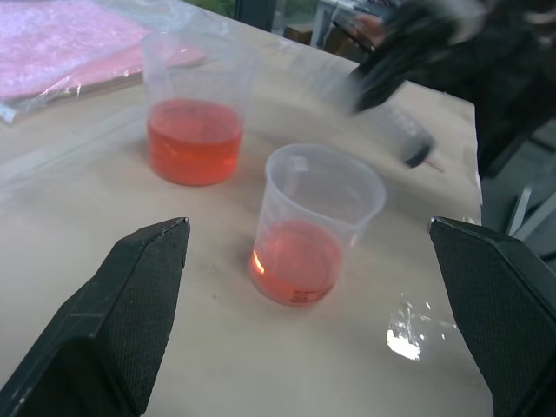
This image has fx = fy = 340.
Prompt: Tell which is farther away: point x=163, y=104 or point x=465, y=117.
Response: point x=465, y=117

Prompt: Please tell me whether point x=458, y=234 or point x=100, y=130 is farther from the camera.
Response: point x=100, y=130

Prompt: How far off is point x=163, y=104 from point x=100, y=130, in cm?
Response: 9.5 cm

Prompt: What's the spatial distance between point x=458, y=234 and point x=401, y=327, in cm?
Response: 16.7 cm

